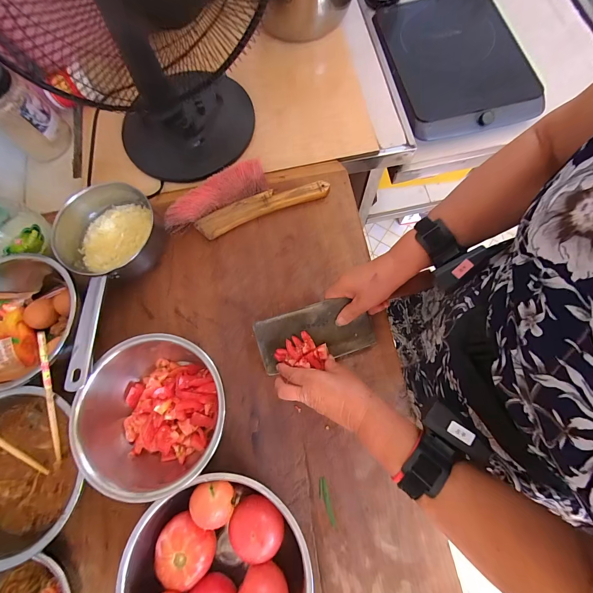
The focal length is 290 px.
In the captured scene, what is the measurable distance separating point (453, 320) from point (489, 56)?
3.029 ft

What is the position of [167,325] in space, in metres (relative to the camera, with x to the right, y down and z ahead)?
(-0.215, 0.048, 0.479)

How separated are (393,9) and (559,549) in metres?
1.002

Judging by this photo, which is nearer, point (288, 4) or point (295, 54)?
point (288, 4)

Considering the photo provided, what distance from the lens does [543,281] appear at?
0.197 m

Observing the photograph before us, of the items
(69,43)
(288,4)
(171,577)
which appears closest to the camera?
(171,577)

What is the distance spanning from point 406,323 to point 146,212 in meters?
0.585

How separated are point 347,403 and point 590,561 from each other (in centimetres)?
22.0

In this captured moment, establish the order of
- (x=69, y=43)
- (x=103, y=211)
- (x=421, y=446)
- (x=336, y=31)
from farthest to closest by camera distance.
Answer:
1. (x=336, y=31)
2. (x=103, y=211)
3. (x=69, y=43)
4. (x=421, y=446)

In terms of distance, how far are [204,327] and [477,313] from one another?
389 millimetres

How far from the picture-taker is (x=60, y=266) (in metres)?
0.433

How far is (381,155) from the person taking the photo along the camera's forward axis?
0.579m

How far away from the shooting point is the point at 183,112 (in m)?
0.536

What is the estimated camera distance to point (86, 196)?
1.565 ft

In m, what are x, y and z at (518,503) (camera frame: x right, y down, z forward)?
(0.201, 0.187, 0.261)

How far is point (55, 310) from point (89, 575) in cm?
37.7

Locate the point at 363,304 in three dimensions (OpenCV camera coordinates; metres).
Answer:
(0.095, 0.012, 0.410)

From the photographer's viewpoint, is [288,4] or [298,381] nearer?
[298,381]

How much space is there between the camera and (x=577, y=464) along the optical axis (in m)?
0.166

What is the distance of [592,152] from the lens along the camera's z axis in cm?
18.1

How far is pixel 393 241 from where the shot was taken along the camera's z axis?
52.97 inches

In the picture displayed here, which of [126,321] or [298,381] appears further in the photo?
[126,321]

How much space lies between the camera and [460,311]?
0.354m
